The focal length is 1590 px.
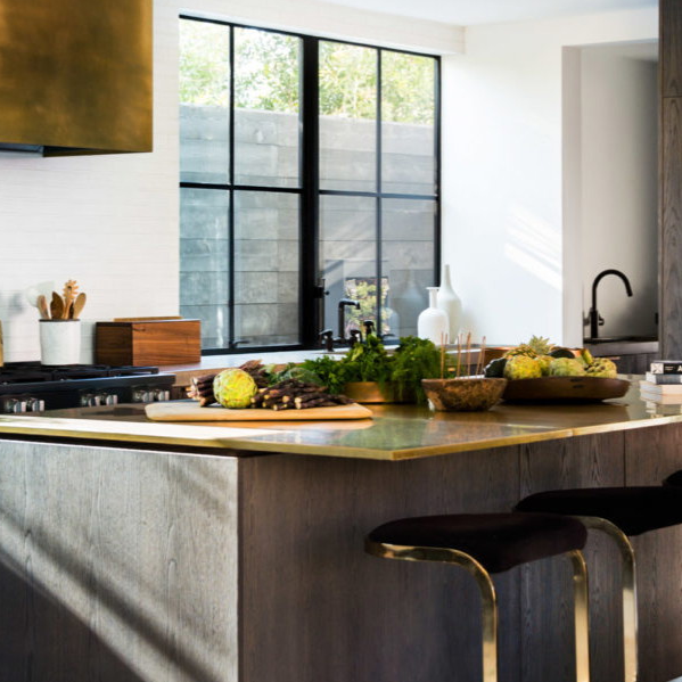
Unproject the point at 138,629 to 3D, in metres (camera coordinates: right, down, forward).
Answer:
(-0.47, 0.67, 3.70)

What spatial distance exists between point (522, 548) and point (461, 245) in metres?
6.11

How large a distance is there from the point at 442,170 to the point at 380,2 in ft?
4.65

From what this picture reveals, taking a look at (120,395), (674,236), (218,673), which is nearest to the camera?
(218,673)

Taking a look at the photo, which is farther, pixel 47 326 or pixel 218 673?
pixel 47 326

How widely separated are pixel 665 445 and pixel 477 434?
178 centimetres

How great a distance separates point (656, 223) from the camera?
1019cm

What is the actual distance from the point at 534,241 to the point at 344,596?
546 centimetres

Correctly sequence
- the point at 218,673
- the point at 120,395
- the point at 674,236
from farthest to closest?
the point at 674,236
the point at 120,395
the point at 218,673

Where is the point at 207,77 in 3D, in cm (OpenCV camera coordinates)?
(-66, -131, 792)

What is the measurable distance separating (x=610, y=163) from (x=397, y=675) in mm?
6070

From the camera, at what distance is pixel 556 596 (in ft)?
15.4

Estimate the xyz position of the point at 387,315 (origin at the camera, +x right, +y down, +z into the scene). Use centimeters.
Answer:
(27, -14, 912)

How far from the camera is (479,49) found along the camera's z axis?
364 inches

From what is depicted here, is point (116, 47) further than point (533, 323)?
No

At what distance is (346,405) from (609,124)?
581 cm

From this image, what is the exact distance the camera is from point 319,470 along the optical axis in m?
3.73

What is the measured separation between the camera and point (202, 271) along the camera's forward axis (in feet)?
26.1

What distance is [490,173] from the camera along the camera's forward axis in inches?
364

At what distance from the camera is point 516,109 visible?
9100 millimetres

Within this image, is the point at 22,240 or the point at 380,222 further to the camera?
the point at 380,222

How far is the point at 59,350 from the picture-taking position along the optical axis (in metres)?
6.59

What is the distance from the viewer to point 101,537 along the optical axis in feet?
12.4
